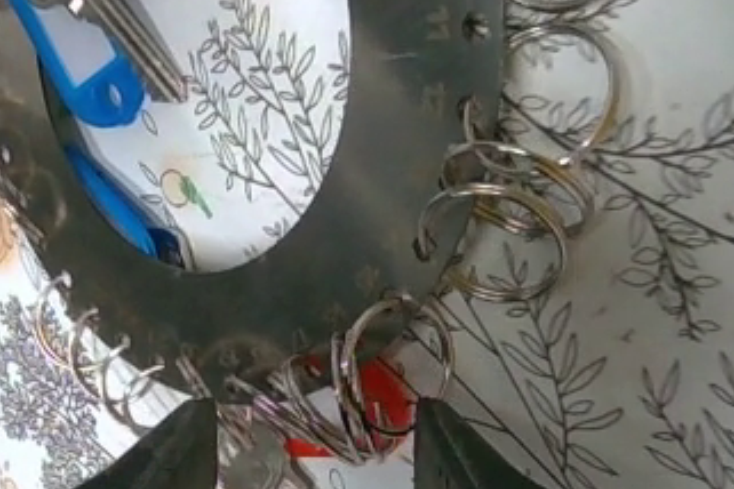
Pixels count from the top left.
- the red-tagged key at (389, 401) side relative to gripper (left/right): Right
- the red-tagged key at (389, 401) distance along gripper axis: 10 mm
